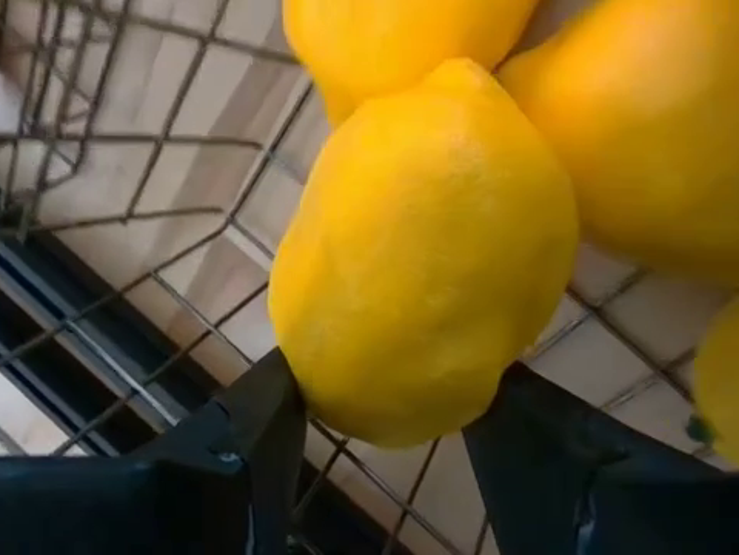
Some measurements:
**Question:** Any idea how far the surface at column 159, row 281 is from the lemon near column 425, row 255 (inches)? Leave out the unit.
**Answer:** 6.2

**Question:** Depth reading at the surface at column 668, row 42 (inches)? Leave out the unit.
**Answer:** 3.2

**Question:** the camera and the lemon near column 425, row 255 less than 4 in apart? True or false?
**Answer:** true

